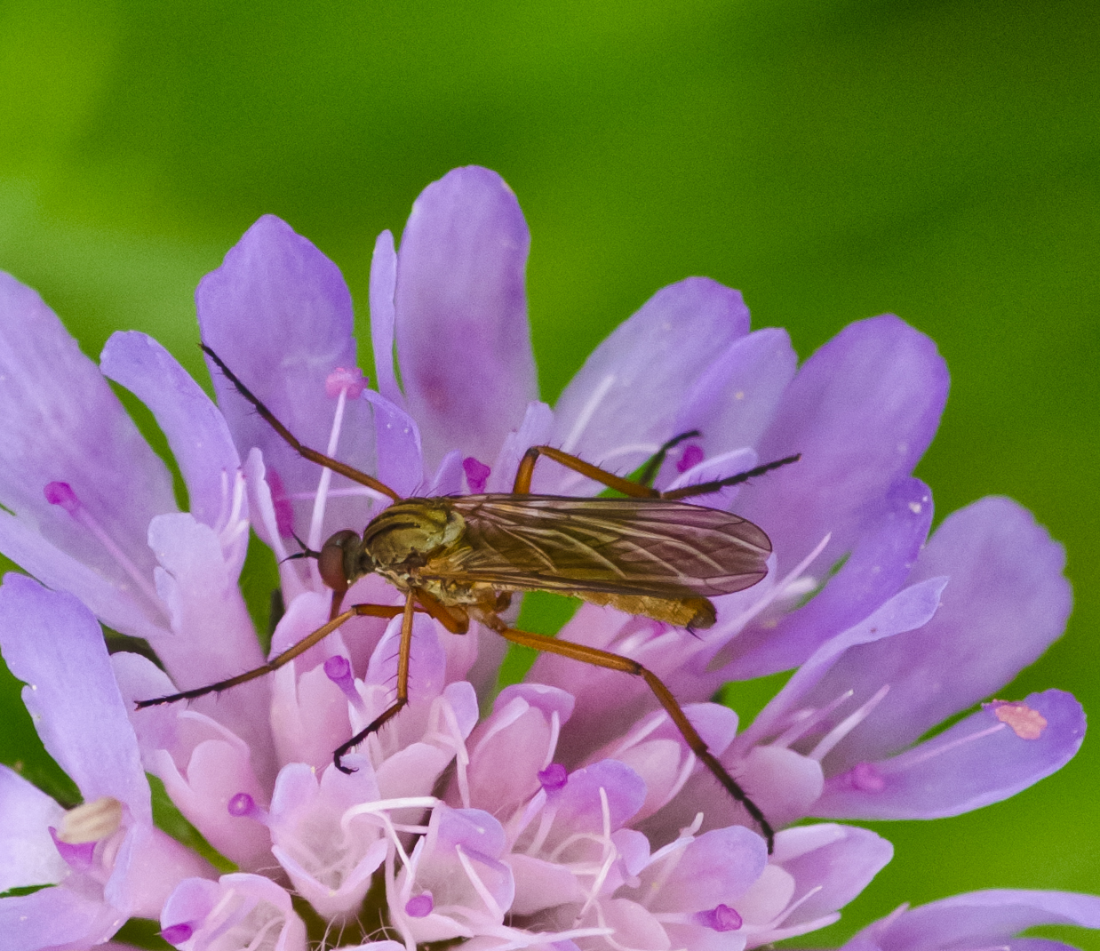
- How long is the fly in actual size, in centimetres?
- 1.2 cm
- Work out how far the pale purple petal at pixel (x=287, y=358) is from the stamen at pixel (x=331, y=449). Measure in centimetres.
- 0.2 cm
